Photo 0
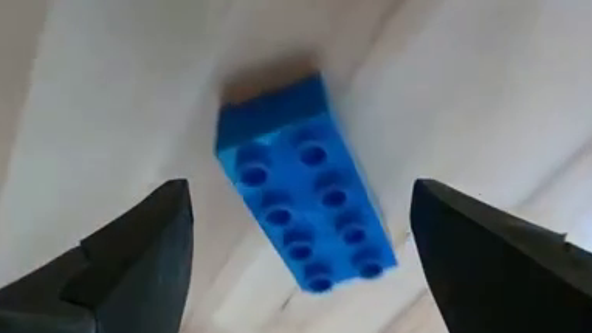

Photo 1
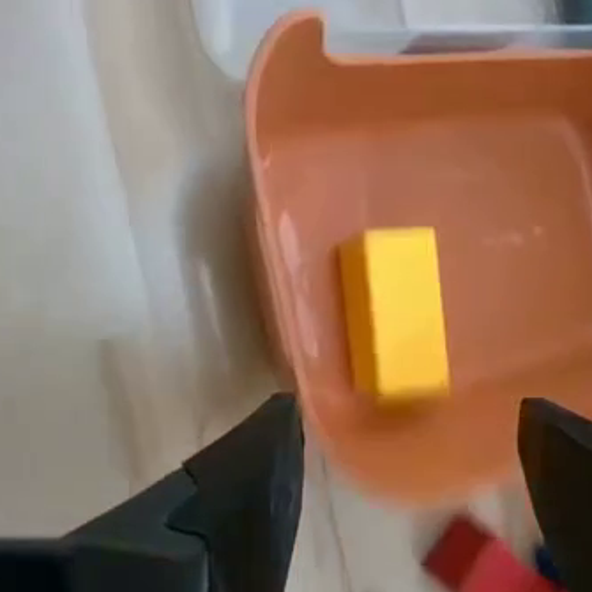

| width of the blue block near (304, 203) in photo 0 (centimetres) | 3 |
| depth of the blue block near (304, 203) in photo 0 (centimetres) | 14 |
